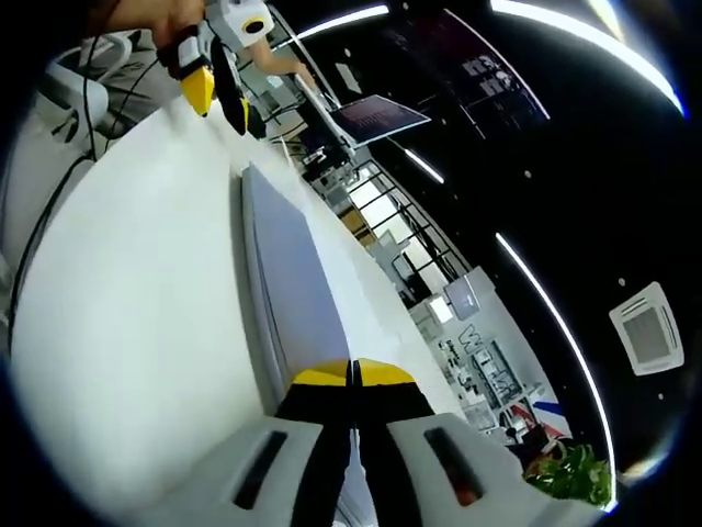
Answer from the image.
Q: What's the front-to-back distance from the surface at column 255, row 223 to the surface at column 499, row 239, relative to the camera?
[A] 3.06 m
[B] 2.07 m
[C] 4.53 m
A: [A] 3.06 m
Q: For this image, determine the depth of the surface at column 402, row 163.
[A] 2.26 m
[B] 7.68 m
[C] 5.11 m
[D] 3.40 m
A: [C] 5.11 m
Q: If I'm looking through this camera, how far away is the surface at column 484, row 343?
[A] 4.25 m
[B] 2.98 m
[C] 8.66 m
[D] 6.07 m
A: [A] 4.25 m
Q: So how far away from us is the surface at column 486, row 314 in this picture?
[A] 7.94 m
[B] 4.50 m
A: [B] 4.50 m
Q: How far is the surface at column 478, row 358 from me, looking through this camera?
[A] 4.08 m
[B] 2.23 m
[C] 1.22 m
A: [A] 4.08 m
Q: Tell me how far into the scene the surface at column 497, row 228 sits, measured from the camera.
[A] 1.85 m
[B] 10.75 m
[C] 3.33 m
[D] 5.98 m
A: [C] 3.33 m
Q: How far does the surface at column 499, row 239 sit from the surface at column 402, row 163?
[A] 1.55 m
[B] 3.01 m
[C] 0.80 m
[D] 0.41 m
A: [B] 3.01 m
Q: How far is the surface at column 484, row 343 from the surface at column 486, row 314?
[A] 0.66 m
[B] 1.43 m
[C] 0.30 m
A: [A] 0.66 m
